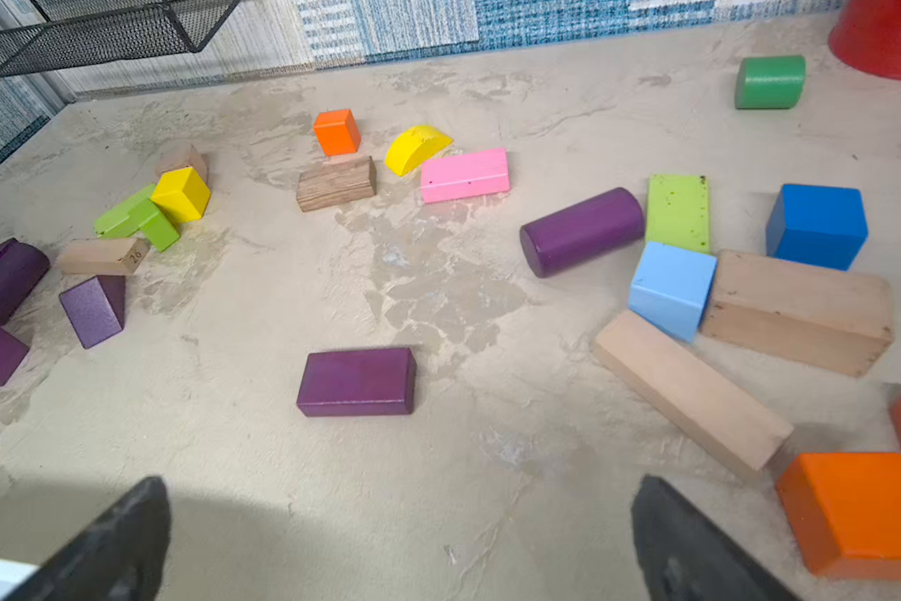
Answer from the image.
From the viewpoint of the camera, is the purple bar to the right or left of the purple cylinder? left
On the screen, to get to the purple bar, which vertical direction does the purple cylinder need to take? down
